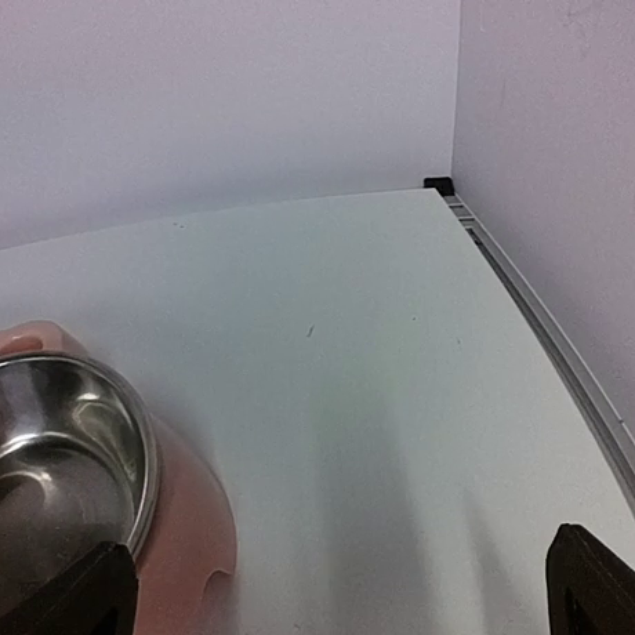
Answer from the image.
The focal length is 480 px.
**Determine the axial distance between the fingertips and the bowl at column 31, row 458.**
7.8 centimeters along the approach axis.

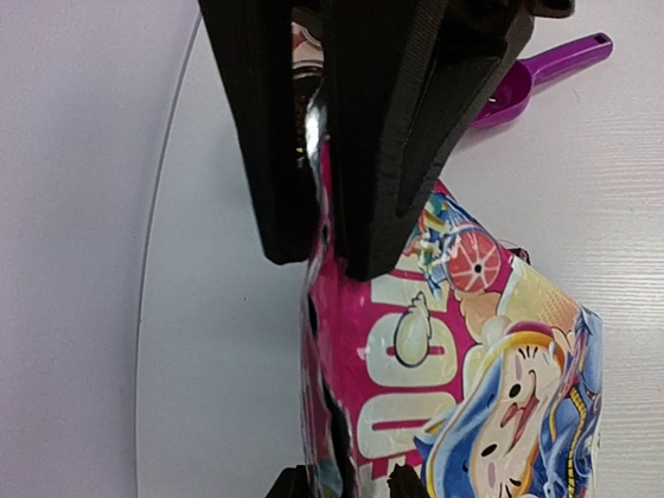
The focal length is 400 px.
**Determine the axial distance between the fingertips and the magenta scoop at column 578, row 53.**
30.2 centimeters along the approach axis.

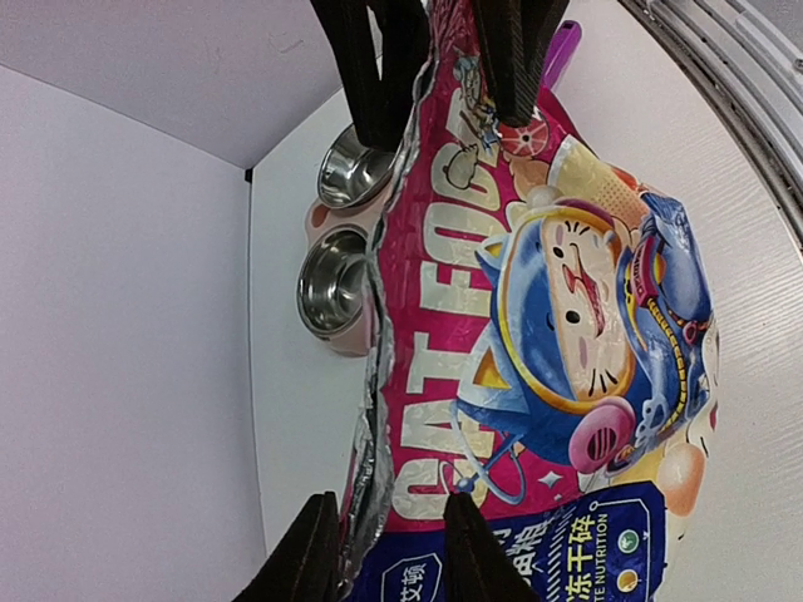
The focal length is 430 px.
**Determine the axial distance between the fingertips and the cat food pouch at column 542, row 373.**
5.2 centimeters along the approach axis.

